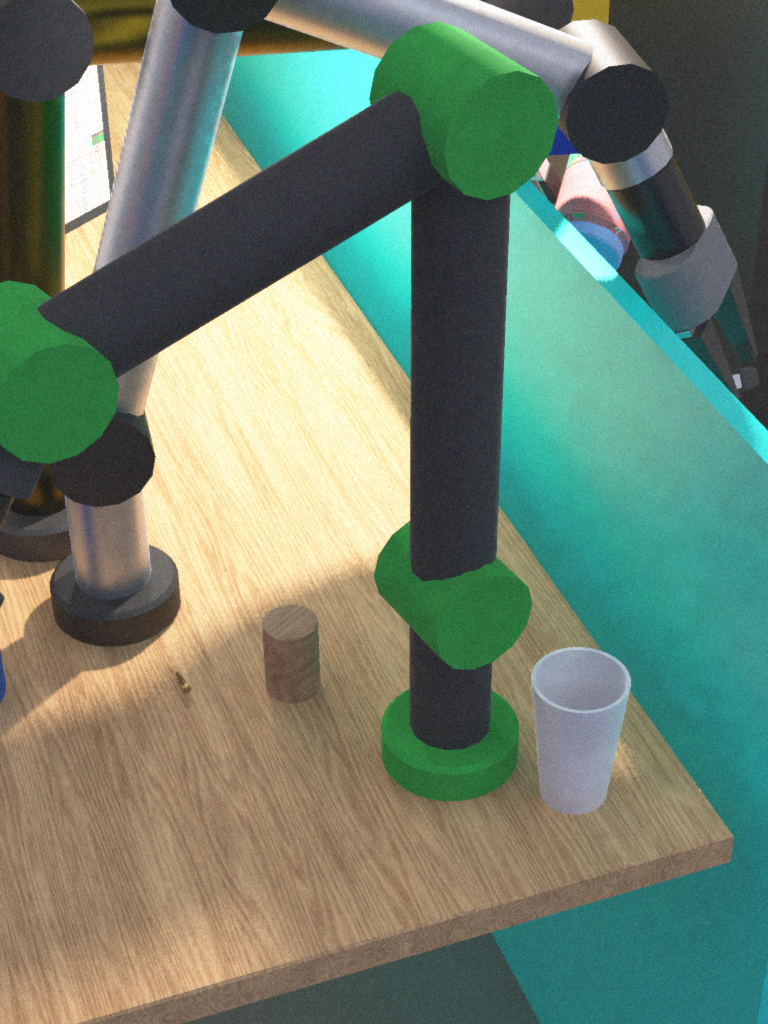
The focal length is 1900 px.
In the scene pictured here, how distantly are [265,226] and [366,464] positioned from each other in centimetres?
66.3

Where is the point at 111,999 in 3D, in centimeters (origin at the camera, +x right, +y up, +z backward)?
(-18.0, -32.2, -125.7)

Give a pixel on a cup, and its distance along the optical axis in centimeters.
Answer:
(577, 734), 133.1 centimeters

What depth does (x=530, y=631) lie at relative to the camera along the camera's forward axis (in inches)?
61.28

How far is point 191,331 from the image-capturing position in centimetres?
112.9

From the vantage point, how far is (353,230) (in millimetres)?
1122

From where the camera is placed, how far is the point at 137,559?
153.0cm

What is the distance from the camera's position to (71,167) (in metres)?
1.805

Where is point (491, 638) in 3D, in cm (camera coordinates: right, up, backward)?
(7.5, -8.8, -132.6)

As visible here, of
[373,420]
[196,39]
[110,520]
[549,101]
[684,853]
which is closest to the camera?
[549,101]

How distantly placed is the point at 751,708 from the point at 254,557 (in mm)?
466

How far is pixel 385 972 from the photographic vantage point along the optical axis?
6.926 ft

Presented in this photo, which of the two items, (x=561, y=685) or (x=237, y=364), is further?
(x=237, y=364)

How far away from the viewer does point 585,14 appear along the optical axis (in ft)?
12.783

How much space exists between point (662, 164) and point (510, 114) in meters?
0.398

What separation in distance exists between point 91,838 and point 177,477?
0.450m

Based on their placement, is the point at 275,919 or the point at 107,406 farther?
the point at 275,919

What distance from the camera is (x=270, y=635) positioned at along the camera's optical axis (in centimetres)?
145.4
